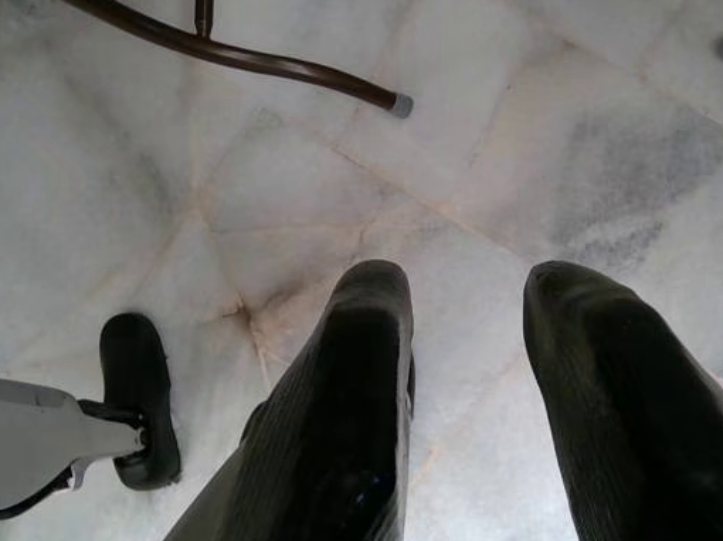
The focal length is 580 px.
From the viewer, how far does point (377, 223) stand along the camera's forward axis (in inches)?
26.23

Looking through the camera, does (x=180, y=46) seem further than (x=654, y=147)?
No

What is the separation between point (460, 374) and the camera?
645 mm

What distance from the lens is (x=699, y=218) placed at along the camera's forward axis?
2.056 feet

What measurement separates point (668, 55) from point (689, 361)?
712mm

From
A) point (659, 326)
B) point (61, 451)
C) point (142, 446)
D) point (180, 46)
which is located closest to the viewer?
point (659, 326)

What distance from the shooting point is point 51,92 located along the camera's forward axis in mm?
733

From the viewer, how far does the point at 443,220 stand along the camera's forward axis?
658 mm

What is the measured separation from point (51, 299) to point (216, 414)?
24.9 centimetres

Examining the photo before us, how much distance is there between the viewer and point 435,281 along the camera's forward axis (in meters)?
0.65

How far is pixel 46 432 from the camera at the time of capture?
44.7cm

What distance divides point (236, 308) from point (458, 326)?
259mm

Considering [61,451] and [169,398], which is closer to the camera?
[61,451]

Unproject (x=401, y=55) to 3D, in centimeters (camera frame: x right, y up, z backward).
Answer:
(4.9, 26.0, -67.8)

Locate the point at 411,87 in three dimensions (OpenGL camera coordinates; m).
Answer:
(0.061, 0.220, -0.674)

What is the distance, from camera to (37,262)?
0.72 m

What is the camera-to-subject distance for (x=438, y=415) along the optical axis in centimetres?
64.5

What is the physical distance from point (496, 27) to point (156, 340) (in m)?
0.55

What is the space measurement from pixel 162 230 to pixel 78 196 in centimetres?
12.0

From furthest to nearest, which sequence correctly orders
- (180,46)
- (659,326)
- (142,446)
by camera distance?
(142,446) > (180,46) > (659,326)

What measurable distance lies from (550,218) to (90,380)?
570mm

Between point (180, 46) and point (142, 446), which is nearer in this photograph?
point (180, 46)

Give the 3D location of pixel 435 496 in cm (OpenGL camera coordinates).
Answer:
(8.3, -24.8, -64.1)
